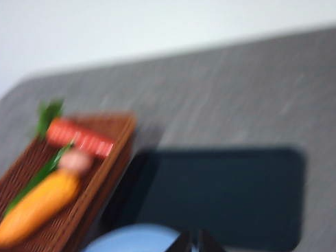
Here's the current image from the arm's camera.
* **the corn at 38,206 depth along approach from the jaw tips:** 286 mm.
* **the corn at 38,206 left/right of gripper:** Left.
